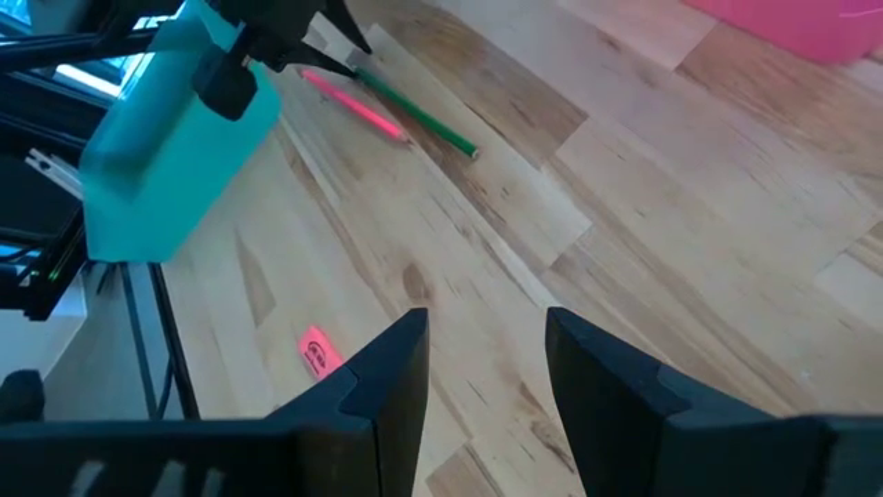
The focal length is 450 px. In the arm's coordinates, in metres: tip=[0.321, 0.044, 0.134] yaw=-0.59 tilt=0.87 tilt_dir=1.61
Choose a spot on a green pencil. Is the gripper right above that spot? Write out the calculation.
Green pencil: at (373, 82)
Spot straight below the gripper: (636, 358)
Gap right in the picture ≈ -0.180 m
Gap up in the picture ≈ 0.233 m
Picture right, in the arm's axes = (cos(yaw), sin(yaw)) = (cos(-0.59), sin(-0.59)) = (0.831, -0.556)
Picture up, in the arm's axes = (-sin(yaw), cos(yaw)) = (0.556, 0.831)
Move = gap right × picture right + gap up × picture up = -0.180 × (0.831, -0.556) + 0.233 × (0.556, 0.831) = (-0.020, 0.294) m
New position = tip + move = (0.321, 0.044) + (-0.020, 0.294) = (0.301, 0.338) m
Length of the move = √((-0.020)² + 0.294²) = 0.295 m
Lined up (within 0.02 m)? 0.295 ≥ 0.02, so no
